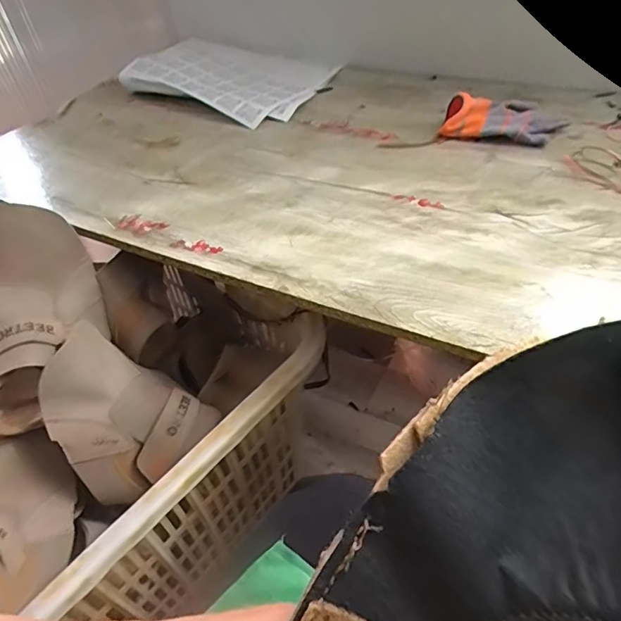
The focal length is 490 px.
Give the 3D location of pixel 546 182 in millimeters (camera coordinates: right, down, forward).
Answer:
(314, -170, 655)

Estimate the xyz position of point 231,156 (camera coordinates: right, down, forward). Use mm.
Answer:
(-125, -243, 780)

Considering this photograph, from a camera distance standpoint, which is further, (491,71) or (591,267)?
(491,71)

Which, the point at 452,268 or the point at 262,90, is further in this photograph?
the point at 262,90

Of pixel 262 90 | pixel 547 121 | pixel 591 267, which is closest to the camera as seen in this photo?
pixel 591 267

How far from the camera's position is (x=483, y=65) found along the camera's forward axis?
0.91 m

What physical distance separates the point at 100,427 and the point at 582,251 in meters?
0.58

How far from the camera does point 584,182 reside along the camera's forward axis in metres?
0.65

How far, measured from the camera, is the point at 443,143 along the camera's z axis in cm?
74.8

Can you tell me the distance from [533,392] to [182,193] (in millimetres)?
642

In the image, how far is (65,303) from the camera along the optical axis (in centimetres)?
60.6

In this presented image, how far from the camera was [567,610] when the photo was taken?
0.15m

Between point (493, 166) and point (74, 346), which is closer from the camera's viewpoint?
point (74, 346)

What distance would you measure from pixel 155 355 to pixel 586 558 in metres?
0.67

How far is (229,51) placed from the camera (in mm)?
985

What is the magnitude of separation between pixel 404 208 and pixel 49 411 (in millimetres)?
482

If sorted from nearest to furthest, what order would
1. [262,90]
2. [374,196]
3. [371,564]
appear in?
[371,564]
[374,196]
[262,90]

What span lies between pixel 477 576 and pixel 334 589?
1.72 inches

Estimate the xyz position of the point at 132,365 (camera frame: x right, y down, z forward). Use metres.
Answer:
(-0.228, 0.070, 0.630)

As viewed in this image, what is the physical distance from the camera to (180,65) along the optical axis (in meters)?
0.95

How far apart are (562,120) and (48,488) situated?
33.78 inches

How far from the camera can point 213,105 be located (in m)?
0.89

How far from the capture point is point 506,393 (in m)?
0.16
